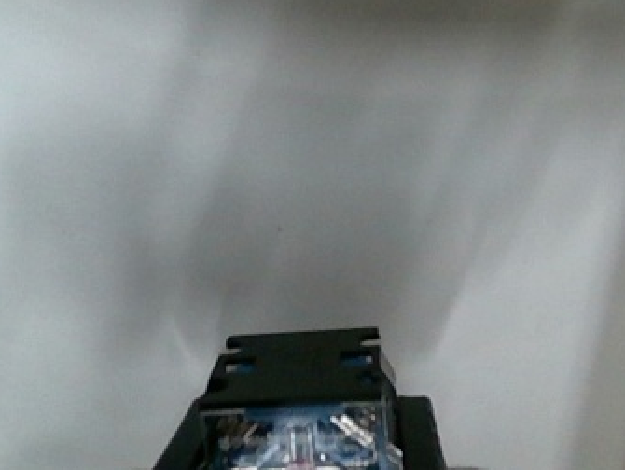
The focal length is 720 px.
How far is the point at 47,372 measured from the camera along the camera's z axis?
0.164 meters

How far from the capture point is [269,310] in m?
0.170

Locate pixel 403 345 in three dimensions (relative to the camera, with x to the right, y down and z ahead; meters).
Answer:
(0.022, 0.027, 0.178)

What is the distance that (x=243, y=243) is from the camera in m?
0.162

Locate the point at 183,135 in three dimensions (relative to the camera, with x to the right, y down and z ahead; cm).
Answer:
(-2.6, -2.0, 14.6)

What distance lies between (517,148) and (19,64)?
3.99 inches

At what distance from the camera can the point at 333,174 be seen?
0.513 feet

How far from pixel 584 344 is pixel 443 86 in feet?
0.257

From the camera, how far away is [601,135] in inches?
6.06

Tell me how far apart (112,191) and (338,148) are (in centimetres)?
4.7

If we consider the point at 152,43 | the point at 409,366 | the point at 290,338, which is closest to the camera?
the point at 152,43

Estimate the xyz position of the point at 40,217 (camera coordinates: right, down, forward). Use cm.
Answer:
(-5.4, -0.4, 14.7)

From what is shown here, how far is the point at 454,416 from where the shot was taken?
0.189 m

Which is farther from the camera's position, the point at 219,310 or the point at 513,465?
the point at 513,465

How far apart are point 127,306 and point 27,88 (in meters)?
0.053

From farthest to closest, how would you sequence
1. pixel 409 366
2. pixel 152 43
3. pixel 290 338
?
pixel 409 366 → pixel 290 338 → pixel 152 43

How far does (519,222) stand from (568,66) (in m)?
0.038

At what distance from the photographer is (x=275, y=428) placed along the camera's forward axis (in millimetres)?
133

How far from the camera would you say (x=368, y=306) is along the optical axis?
172 millimetres

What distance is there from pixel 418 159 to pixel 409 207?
0.012 metres

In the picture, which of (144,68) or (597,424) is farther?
(597,424)

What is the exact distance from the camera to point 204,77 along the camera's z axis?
0.140 metres
